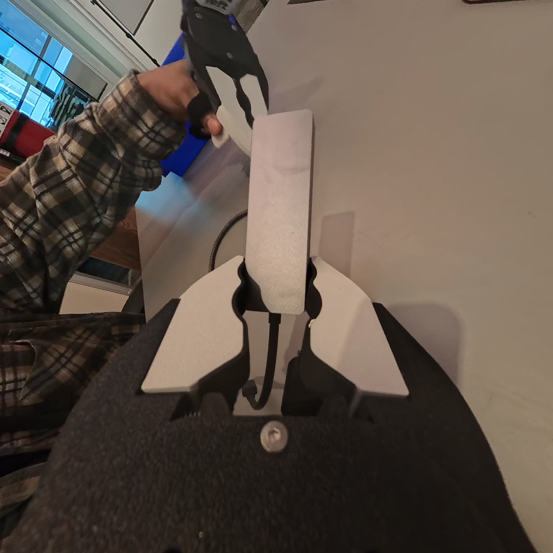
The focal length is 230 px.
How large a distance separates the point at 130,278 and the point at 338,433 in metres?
3.095

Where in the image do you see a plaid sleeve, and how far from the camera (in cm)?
(75, 179), 32.3 cm

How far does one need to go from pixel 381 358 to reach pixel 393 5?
429 millimetres

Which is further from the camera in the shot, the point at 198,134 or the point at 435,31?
the point at 198,134

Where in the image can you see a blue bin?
(179,155)

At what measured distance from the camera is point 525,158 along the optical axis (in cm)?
15.7

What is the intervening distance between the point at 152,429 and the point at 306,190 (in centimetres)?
10.6

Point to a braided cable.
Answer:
(220, 236)

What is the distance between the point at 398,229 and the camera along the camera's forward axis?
0.636ft

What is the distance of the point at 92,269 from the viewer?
2.822 metres

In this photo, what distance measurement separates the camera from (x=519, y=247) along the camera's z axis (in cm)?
14.5

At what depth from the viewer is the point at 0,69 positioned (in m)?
3.149

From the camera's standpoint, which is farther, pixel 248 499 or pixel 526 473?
pixel 526 473

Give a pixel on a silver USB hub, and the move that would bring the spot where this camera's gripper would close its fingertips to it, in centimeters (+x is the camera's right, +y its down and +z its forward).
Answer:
[279,194], offset (0.1, -3.1, -2.9)

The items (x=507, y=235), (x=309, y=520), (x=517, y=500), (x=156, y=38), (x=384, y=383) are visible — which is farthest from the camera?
(x=156, y=38)

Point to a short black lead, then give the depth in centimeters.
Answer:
(270, 359), 13.4 centimeters

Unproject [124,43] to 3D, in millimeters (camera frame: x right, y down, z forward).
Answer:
(-2190, -3360, 3344)

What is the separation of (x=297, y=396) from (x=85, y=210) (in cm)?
39.6

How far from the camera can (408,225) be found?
0.624 feet

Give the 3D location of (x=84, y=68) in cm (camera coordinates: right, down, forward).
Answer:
(-277.7, -301.0, 335.2)

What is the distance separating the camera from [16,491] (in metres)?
0.234

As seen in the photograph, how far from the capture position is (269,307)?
4.43 inches
